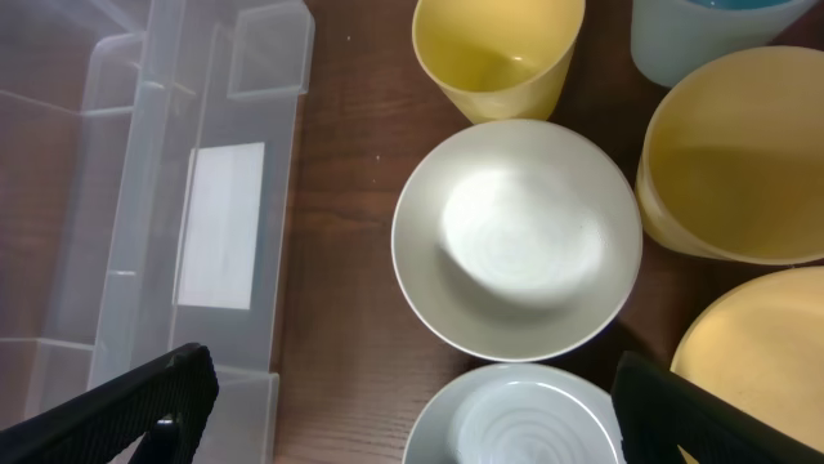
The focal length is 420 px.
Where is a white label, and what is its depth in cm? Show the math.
Pixel: (224, 195)
Endpoints: (213, 306), (228, 146)
Size in the image = √((228 - 213)² + (306 - 146)²) = 161 px
Actual size ≈ 12.2 cm
Depth = focal length · actual size / size in the image = 420 · 12.2 / 161 = 31.8 cm
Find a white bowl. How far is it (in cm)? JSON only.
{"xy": [516, 226], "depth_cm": 24.5}
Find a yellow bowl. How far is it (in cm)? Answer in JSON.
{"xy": [751, 348], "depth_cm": 20.0}
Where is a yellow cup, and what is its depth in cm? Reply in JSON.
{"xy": [493, 44], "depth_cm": 24.9}
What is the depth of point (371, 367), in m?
0.265
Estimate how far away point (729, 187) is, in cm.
20.8
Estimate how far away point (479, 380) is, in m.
0.210
